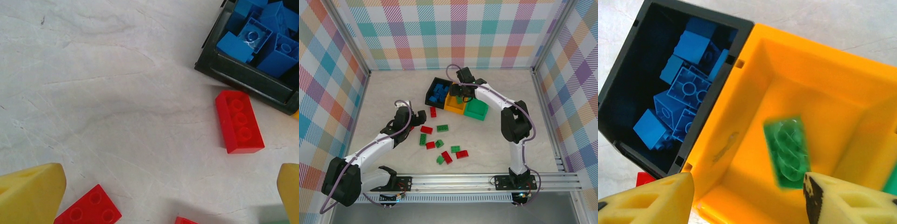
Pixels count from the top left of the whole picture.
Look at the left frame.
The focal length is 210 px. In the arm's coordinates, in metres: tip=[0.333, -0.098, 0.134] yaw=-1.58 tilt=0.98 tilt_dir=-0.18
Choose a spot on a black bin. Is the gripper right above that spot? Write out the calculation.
Black bin: at (246, 80)
Where the gripper would land: (139, 194)
Gap right in the image ~ 0.101 m
Gap up in the image ~ 0.108 m
Image right, in the arm's axes = (cos(yaw), sin(yaw)) = (cos(-1.58), sin(-1.58)) = (-0.009, -1.000)
Image up, in the arm's axes = (-sin(yaw), cos(yaw)) = (1.000, -0.009)
Move = gap right * image right + gap up * image up = 0.101 * (-0.009, -1.000) + 0.108 * (1.000, -0.009) = (0.107, -0.102) m
Target = tip + move = (0.333, -0.098) + (0.107, -0.102) = (0.440, -0.200) m
Distance to move = sqrt(0.107**2 + (-0.102)**2) = 0.148 m
Lined up (within 0.02 m)? 0.148 >= 0.02, so no
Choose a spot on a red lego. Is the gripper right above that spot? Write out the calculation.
Red lego: at (239, 121)
Where the gripper would land: (139, 194)
Gap right in the image ~ 0.092 m
Gap up in the image ~ 0.065 m
Image right, in the arm's axes = (cos(yaw), sin(yaw)) = (cos(-1.58), sin(-1.58)) = (-0.009, -1.000)
Image up, in the arm's axes = (-sin(yaw), cos(yaw)) = (1.000, -0.009)
Move = gap right * image right + gap up * image up = 0.092 * (-0.009, -1.000) + 0.065 * (1.000, -0.009) = (0.064, -0.093) m
Target = tip + move = (0.333, -0.098) + (0.064, -0.093) = (0.397, -0.191) m
Distance to move = sqrt(0.064**2 + (-0.093)**2) = 0.113 m
Lined up (within 0.02 m)? 0.113 >= 0.02, so no
